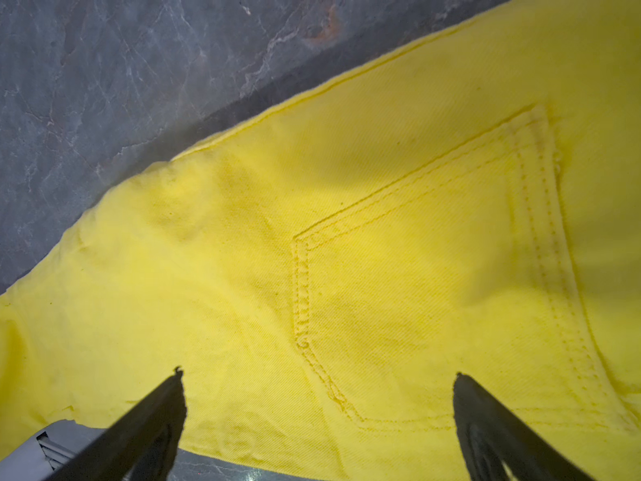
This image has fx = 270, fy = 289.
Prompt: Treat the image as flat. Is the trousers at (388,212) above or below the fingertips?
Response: above

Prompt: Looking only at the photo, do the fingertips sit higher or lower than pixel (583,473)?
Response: higher

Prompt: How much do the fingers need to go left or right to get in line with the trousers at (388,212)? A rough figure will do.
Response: 3 cm to the right

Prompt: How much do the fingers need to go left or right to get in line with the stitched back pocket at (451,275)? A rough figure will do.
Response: 6 cm to the right

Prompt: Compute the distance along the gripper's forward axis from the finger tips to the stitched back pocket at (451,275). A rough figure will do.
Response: 4 cm

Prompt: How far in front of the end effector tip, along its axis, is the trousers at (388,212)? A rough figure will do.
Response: 5 cm

